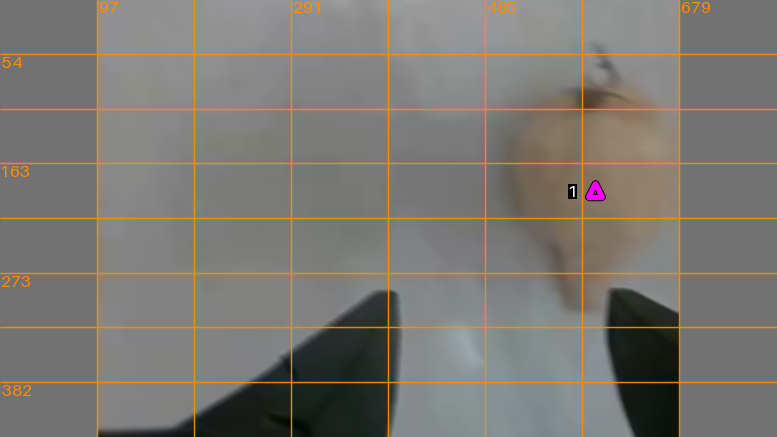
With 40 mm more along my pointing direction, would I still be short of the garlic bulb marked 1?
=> no
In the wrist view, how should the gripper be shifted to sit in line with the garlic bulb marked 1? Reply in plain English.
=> Translate 22 mm to the right and 18 mm up.
